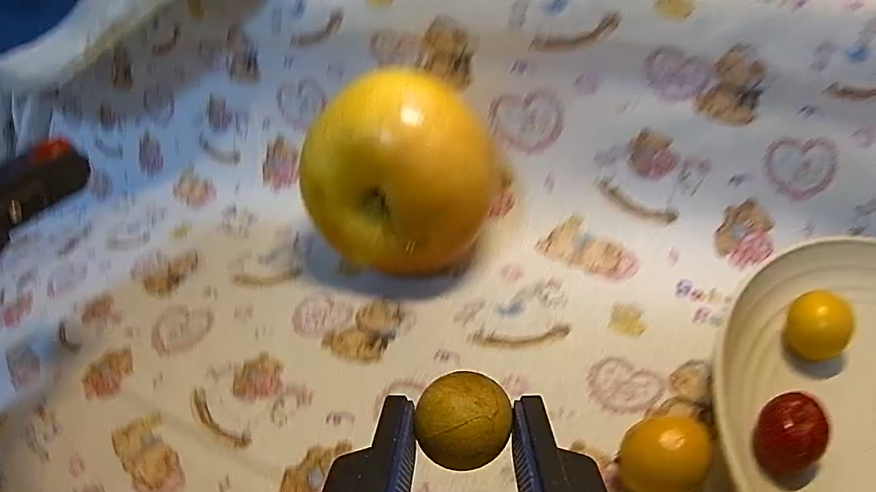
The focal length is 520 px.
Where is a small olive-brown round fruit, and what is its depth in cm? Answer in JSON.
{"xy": [464, 419], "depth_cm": 10.7}
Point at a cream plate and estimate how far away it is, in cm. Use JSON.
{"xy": [743, 332], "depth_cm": 17.3}
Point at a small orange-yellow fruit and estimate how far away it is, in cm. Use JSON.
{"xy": [667, 457], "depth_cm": 13.4}
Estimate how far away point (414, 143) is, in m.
0.193
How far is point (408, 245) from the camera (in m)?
0.211
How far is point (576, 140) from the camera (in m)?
0.235
